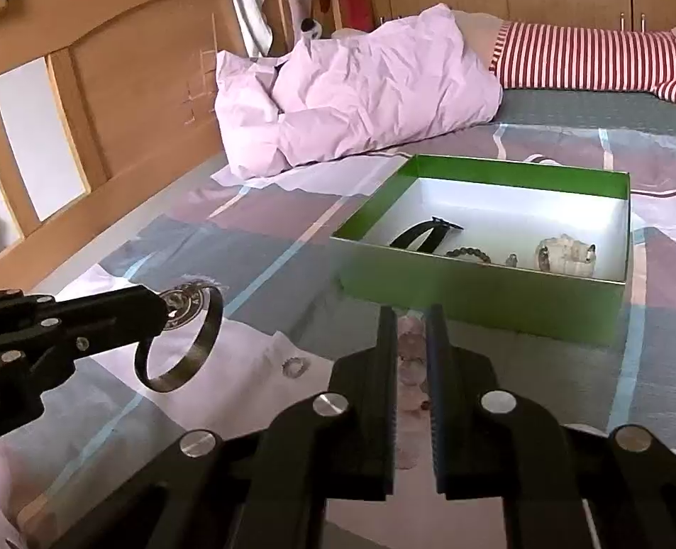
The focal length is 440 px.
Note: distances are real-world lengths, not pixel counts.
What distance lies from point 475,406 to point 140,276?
57.3cm

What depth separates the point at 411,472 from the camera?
28.5cm

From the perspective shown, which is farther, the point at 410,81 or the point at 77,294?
the point at 410,81

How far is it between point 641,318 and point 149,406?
464 millimetres

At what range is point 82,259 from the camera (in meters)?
0.613

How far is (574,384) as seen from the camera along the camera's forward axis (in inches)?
11.92

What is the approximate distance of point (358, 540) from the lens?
25.2 cm

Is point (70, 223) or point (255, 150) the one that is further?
point (255, 150)

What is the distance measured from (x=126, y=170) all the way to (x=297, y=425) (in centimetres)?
71.5

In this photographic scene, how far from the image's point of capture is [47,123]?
544 millimetres

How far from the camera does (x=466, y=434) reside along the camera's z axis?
79mm

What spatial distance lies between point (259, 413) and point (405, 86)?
616 millimetres

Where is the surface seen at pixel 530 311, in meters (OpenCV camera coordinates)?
(0.159, 0.035, 0.341)

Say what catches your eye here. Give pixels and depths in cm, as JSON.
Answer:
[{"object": "striped plush toy", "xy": [633, 66], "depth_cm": 77.4}]

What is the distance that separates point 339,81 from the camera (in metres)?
0.742

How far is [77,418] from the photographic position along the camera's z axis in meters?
0.375

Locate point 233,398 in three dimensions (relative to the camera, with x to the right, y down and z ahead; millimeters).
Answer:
(-96, 112, 375)

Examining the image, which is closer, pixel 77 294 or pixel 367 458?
pixel 367 458
